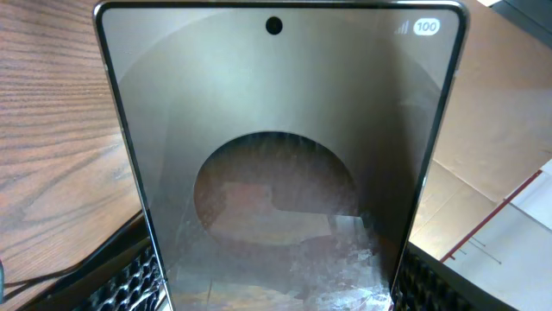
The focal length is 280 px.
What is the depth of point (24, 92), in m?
0.138
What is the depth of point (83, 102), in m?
0.177
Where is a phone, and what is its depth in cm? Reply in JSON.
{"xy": [280, 96], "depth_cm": 6.2}
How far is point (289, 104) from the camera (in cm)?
6.3
